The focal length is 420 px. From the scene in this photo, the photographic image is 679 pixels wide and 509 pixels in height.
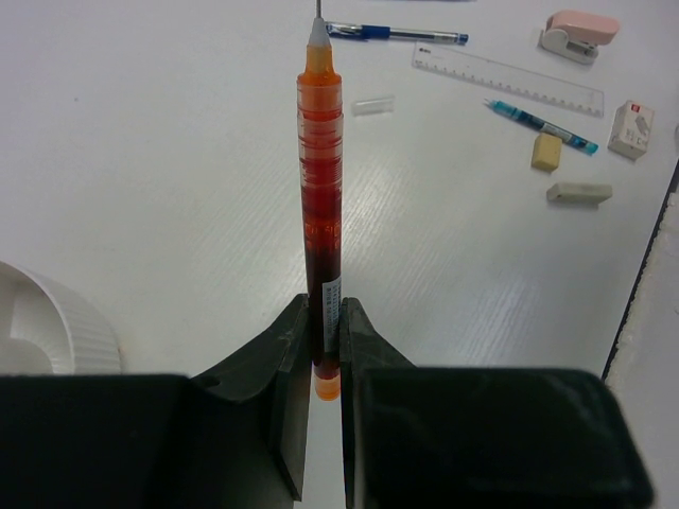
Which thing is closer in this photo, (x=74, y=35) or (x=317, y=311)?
(x=317, y=311)

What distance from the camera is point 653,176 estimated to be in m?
0.414

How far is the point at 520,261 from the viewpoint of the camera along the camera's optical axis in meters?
0.367

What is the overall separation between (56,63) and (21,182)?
0.386ft

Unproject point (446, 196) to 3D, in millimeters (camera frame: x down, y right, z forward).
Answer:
(-57, 94, 376)

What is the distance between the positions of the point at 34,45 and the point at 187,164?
0.179 metres

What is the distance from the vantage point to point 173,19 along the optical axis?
39.1 centimetres

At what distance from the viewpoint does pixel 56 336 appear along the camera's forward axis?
27.7 cm

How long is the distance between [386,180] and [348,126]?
2.48 inches

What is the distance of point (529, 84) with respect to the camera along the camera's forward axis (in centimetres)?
42.6

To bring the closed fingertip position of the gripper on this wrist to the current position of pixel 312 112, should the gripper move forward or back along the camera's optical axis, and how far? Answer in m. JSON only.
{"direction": "back", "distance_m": 0.064}

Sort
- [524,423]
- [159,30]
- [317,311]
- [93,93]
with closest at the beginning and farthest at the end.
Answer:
[524,423], [317,311], [93,93], [159,30]

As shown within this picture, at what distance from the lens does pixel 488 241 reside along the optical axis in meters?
0.368

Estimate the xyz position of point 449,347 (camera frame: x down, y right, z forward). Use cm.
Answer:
(7.1, 8.7, 33.7)

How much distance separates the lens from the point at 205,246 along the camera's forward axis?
13.12 inches

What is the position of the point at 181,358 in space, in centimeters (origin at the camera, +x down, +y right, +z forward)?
(7.4, -11.9, 30.7)

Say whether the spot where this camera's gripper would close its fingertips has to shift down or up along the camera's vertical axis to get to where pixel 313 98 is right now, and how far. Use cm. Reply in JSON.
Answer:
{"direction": "up", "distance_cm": 4.9}

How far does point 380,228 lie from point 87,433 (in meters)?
0.333

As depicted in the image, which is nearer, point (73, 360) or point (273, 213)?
point (73, 360)

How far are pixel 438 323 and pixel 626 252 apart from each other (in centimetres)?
20.1

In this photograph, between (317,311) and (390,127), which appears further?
(390,127)

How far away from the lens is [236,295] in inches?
12.83

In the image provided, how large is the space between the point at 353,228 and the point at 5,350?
0.252 m

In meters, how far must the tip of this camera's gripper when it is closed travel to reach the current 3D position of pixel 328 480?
0.206

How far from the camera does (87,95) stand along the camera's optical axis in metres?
0.357

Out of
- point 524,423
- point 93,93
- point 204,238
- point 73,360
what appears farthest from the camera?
point 93,93

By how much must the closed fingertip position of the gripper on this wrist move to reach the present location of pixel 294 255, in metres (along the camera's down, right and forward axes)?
(-0.020, -0.034, 0.192)
